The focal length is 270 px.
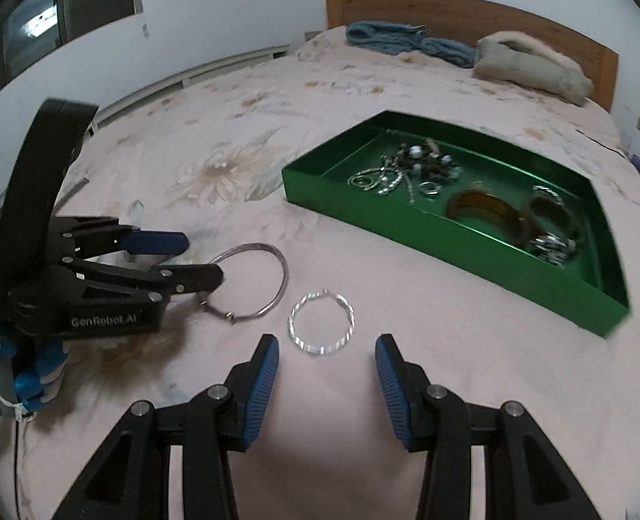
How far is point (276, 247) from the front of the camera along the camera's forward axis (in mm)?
199

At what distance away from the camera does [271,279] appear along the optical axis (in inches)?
7.06

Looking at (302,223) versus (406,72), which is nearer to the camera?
(302,223)

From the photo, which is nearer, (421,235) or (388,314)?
(388,314)

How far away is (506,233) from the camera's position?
0.188m

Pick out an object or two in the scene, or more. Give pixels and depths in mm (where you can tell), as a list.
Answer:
- green tray (419, 245): 180 mm
- amber bangle (481, 208)
- thin silver bangle (284, 276)
- small twisted silver ring (351, 320)

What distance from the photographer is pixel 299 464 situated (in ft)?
0.328

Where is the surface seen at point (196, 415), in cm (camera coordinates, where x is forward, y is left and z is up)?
(6.3, 3.6, -4.4)

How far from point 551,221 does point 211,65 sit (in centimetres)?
199.1

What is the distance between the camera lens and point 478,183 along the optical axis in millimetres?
240

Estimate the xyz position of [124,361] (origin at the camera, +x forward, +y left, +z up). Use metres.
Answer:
(0.139, 0.134, -0.067)

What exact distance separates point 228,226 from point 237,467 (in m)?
0.182

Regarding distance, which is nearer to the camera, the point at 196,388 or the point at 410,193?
the point at 196,388

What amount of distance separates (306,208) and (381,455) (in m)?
0.190

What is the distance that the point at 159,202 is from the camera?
0.262m

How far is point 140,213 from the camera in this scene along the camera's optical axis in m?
0.255

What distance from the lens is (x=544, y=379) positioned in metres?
0.105

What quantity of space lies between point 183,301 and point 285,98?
526mm
